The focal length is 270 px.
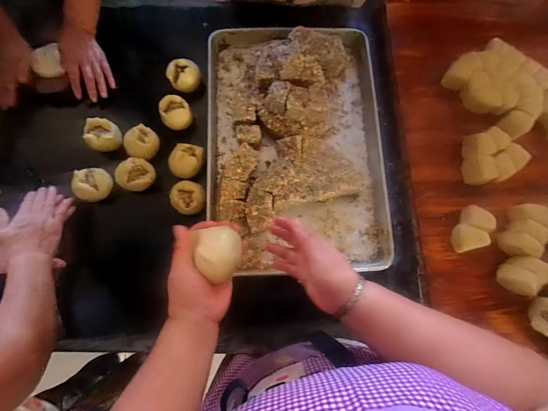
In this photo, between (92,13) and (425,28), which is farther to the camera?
(425,28)

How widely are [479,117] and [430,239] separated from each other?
0.33 m

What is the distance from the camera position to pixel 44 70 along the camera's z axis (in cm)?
64.6

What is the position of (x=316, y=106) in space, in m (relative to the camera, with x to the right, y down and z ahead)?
(0.093, -0.216, 0.578)

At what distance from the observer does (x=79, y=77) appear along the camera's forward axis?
2.090 feet

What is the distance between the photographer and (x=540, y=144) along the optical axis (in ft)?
2.35

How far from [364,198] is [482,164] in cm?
26.4

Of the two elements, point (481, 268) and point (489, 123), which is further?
point (489, 123)

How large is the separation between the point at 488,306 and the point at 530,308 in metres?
0.07

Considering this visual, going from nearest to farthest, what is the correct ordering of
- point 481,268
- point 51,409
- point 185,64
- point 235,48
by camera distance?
1. point 51,409
2. point 481,268
3. point 185,64
4. point 235,48

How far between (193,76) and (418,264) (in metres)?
0.69

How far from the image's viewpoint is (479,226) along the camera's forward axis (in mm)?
558

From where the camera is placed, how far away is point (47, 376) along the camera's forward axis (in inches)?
35.14

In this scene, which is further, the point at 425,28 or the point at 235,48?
the point at 425,28

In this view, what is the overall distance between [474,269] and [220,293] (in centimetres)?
55.3

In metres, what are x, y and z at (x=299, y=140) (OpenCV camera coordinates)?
(0.058, -0.147, 0.597)

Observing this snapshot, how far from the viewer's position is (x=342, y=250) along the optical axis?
0.61 metres

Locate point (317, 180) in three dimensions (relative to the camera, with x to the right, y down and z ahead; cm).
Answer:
(9.7, -5.6, 59.3)

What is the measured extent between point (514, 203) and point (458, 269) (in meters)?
0.19

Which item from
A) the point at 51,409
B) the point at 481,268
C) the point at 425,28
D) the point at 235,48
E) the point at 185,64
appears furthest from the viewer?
the point at 425,28

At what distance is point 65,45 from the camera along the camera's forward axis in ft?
2.03

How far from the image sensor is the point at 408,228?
24.77 inches

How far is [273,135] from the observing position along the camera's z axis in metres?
0.64
